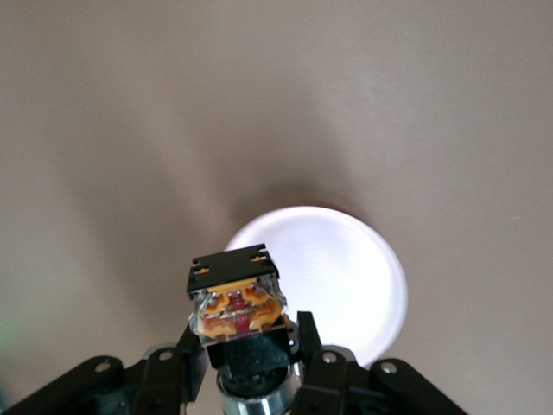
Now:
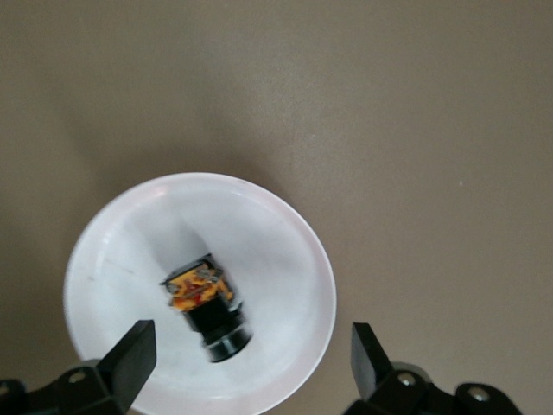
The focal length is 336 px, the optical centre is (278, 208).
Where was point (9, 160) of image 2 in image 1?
[182, 190]
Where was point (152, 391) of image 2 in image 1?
hidden
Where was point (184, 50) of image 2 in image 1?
[300, 118]
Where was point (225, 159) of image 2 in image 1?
[325, 194]
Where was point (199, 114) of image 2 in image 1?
[309, 162]
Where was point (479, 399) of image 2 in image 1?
on the gripper
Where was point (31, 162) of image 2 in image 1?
[196, 192]
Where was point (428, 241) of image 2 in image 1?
[481, 262]
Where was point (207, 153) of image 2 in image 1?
[313, 190]
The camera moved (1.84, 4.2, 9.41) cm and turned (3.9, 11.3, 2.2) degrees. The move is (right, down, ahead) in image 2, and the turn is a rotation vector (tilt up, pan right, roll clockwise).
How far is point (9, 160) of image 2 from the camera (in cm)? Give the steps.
In image 1: (182, 190)
Lens distortion: small
Corrected for the turn = (182, 190) rotated by (-3.9, -11.3, -2.2) degrees = (105, 218)
Shift in x = 105 − 9 = 96 px
Pixels from centre = 105 − 278 = -173 px
Depth = (focal length × move right − pixels from centre × move ahead) / shift = (336 × 1.84 − (-173) × 9.41) / 96 = (618.24 − (-1627.93)) / 96 = 2246.17 / 96 = 23.4 cm
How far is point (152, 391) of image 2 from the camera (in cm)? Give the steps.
In image 1: hidden, so can't triangulate
Estimated depth ≈ 24.6 cm
